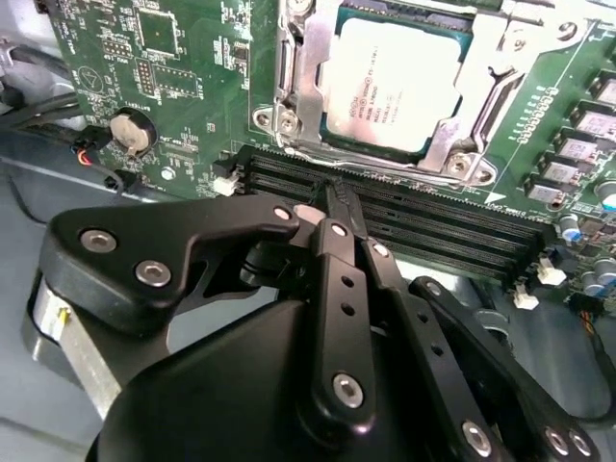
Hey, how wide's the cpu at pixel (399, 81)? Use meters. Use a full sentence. The width across the cpu at pixel (399, 81) works out to 0.046 m.
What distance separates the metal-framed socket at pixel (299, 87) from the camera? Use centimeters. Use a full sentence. The camera sees the metal-framed socket at pixel (299, 87) at a depth of 14.3 cm.
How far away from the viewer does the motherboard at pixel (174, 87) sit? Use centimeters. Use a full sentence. The camera is separated from the motherboard at pixel (174, 87) by 16.6 cm.
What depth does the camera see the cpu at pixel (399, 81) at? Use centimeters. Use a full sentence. Seen from the camera, the cpu at pixel (399, 81) lies at a depth of 13.1 cm.
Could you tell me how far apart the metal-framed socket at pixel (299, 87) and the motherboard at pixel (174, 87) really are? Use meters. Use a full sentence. The Euclidean distance from the metal-framed socket at pixel (299, 87) to the motherboard at pixel (174, 87) measures 0.061 m.
